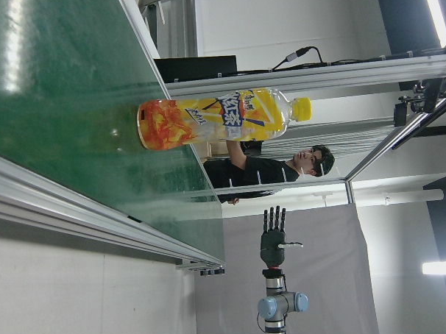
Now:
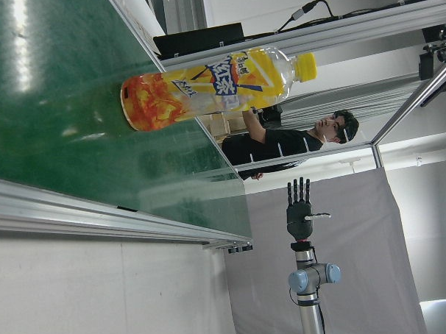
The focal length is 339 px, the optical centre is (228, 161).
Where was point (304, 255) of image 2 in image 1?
[274, 282]
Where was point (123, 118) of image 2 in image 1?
[137, 136]
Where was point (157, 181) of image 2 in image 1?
[156, 196]
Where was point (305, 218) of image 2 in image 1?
[279, 245]
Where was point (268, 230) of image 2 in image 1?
[241, 255]
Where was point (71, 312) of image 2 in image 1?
[53, 317]
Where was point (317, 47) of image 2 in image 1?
[307, 88]
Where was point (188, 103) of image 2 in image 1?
[197, 129]
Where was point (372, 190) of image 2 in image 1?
[342, 225]
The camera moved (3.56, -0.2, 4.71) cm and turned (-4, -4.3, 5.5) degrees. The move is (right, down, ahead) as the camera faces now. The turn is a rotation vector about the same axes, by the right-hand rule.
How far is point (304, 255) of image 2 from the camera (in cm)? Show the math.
In image 1: (274, 282)
Lens distortion: small
Corrected for the turn = (274, 282) rotated by (4, 4.3, -5.5) degrees = (309, 251)
Parallax in x = 309 - 304 = 5 px, too small to triangulate
Estimated depth ~ 122.2 cm
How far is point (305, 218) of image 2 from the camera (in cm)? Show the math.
In image 1: (279, 245)
Lens distortion: small
Corrected for the turn = (279, 245) rotated by (4, 4.3, -5.5) degrees = (311, 215)
Parallax in x = 311 - 305 = 6 px, too small to triangulate
Estimated depth ~ 125.5 cm
